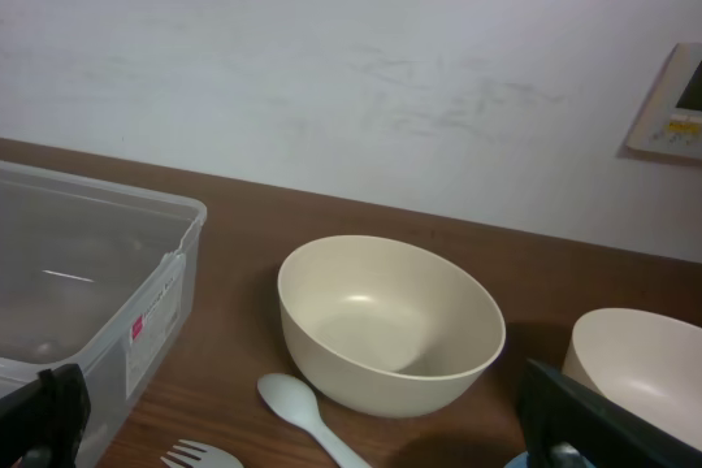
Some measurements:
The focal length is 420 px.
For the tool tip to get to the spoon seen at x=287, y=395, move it three millimetres left, one hundred fifty-four millimetres down and one hundred forty-eight millimetres forward.
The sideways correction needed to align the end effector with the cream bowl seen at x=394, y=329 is ninety millimetres right.
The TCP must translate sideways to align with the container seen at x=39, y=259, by two hundred thirty millimetres left.
